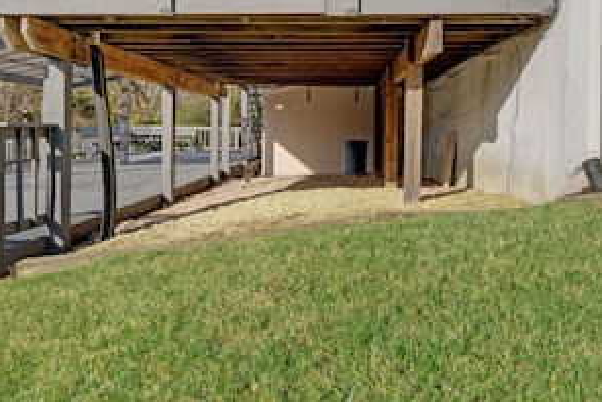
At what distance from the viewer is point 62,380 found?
2.37 meters

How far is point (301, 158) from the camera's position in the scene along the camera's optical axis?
42.1 feet

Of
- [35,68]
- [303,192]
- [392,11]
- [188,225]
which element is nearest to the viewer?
[392,11]

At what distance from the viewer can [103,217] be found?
5962 mm

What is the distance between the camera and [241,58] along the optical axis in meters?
7.65

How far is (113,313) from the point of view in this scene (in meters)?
3.04

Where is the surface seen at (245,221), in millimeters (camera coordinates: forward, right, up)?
(5899, -483, -165)

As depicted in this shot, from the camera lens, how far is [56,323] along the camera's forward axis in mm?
3014

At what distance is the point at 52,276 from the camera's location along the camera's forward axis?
4072 mm

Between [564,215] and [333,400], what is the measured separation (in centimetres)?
252

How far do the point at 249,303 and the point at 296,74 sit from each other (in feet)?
23.9

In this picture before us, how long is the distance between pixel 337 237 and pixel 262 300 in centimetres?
111

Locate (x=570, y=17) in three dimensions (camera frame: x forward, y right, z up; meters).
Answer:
(4.82, 2.06, 1.40)

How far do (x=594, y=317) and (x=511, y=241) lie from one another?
106 centimetres

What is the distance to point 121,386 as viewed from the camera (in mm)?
2272

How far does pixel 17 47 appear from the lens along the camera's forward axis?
5097 mm

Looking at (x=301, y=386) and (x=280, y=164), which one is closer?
(x=301, y=386)

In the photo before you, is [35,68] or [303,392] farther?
[35,68]

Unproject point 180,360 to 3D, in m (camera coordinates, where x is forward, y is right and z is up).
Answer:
(2.44, -0.43, -0.56)

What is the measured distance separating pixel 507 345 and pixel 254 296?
3.85 ft

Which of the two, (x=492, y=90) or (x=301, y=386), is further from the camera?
(x=492, y=90)

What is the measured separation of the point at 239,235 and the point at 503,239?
1933 mm

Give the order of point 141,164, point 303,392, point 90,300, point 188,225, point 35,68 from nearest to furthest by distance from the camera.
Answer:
point 303,392
point 90,300
point 188,225
point 35,68
point 141,164
